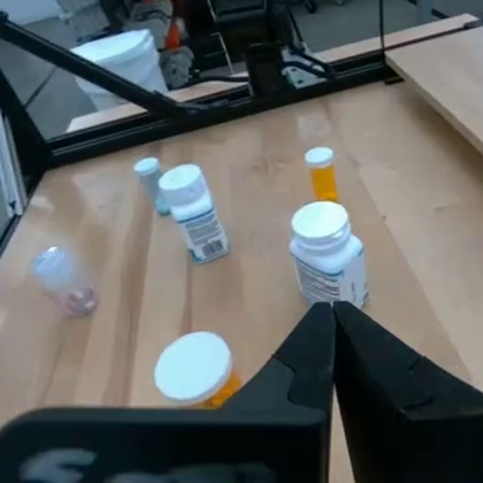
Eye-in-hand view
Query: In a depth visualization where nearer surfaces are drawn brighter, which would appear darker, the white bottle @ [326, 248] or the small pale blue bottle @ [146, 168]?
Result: The small pale blue bottle
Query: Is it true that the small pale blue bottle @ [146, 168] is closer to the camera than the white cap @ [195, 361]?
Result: No
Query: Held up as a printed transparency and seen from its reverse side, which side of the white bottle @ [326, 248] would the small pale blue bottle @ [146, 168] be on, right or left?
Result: Right
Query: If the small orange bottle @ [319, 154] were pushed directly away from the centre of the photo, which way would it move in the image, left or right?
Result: Right
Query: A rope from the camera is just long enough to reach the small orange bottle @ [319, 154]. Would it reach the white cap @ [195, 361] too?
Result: Yes
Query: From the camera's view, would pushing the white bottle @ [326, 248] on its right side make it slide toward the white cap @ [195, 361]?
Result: Yes
